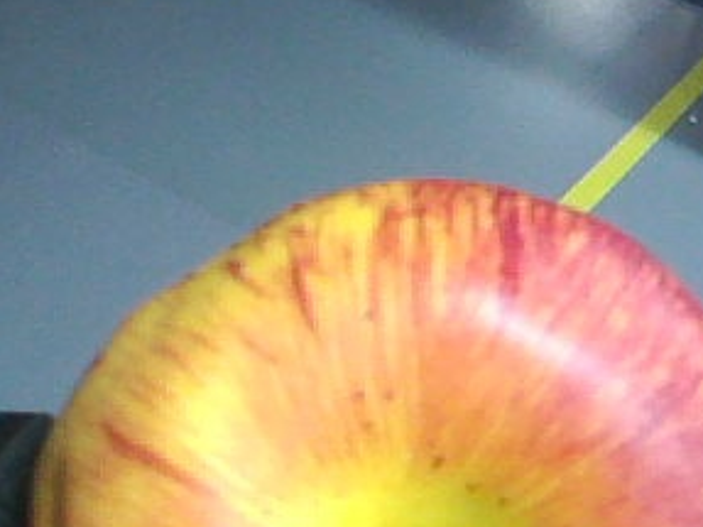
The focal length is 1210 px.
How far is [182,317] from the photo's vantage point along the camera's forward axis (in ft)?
0.348

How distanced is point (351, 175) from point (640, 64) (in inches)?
29.34

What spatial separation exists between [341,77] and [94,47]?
462 millimetres

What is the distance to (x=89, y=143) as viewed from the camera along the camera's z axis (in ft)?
6.729

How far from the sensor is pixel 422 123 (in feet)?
7.149

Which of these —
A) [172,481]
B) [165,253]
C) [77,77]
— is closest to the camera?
[172,481]

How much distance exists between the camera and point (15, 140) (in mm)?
2041

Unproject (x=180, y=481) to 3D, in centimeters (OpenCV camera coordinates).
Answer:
(-1.4, 1.8, 9.9)

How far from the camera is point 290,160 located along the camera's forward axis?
6.772 feet

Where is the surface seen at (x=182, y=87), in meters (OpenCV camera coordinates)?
(-0.307, -0.321, 2.204)

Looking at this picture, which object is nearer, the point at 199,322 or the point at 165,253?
the point at 199,322

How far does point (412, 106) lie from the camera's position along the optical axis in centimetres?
221.7

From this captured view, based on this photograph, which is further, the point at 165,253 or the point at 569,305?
the point at 165,253

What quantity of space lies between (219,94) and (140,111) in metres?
0.148

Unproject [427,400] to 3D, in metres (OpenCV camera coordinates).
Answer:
(0.006, 0.011, 0.101)

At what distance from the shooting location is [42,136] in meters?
2.058

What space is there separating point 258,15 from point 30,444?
2359 millimetres

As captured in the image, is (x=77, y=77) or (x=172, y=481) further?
(x=77, y=77)

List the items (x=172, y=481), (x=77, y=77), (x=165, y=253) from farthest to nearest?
(x=77, y=77)
(x=165, y=253)
(x=172, y=481)

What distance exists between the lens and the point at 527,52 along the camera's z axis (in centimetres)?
240.1

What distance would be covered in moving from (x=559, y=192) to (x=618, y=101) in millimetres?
340

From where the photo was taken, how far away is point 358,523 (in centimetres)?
10.1

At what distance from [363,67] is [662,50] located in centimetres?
64.2
